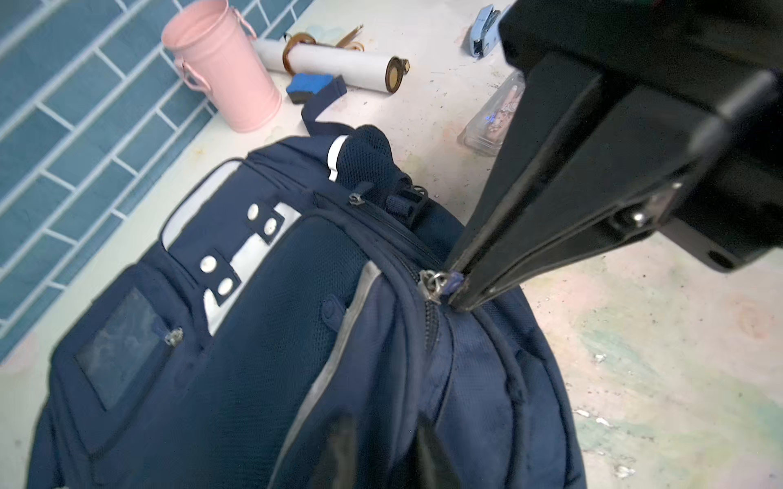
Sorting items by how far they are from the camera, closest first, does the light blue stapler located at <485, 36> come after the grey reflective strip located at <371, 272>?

yes

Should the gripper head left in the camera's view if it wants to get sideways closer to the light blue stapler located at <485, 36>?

no

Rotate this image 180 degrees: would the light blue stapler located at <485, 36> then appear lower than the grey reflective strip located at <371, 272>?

yes

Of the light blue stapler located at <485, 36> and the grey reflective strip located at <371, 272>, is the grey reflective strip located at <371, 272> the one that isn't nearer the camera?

no

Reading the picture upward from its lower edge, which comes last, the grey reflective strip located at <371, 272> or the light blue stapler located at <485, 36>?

the light blue stapler

